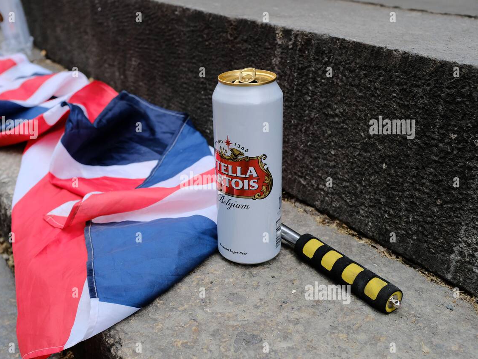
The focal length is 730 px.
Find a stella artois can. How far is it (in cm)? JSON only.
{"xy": [248, 163], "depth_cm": 66.6}
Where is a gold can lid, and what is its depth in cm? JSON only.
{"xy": [247, 77], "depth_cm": 66.1}
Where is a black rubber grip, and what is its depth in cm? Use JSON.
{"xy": [347, 272], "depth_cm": 67.7}
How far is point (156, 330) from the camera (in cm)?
65.4
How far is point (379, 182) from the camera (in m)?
0.721
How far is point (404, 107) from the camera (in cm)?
67.5
